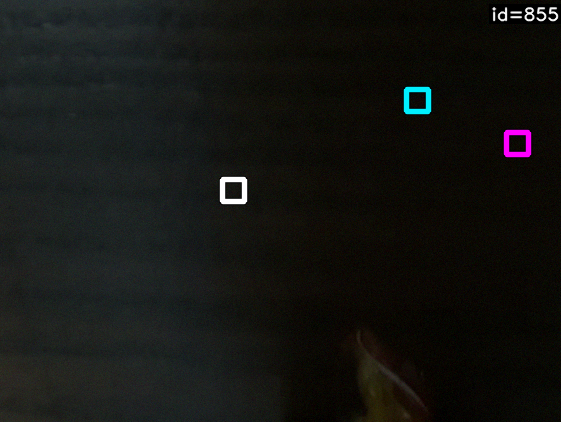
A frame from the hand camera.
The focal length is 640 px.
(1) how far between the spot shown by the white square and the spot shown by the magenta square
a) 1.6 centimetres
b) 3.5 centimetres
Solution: b
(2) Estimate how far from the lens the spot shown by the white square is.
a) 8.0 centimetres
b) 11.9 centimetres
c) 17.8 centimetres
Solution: a
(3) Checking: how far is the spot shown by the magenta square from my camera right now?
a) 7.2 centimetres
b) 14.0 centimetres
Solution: a
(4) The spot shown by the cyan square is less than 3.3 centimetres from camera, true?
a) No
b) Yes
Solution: a
